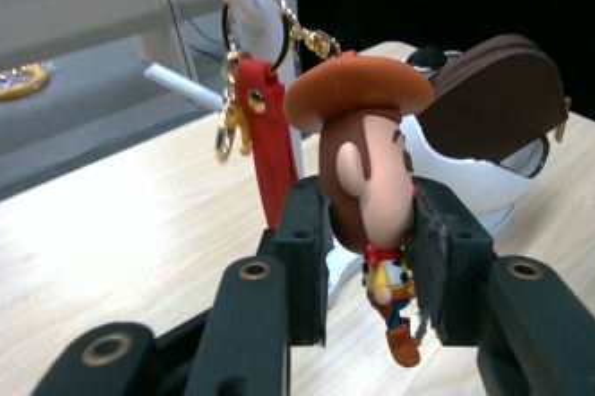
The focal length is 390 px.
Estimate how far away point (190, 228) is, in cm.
31.5
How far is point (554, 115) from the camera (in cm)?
26.6
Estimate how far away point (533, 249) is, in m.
0.299
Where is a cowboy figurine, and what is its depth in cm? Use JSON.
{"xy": [350, 99], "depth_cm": 9.4}
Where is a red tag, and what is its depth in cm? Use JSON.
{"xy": [278, 158], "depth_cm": 18.6}
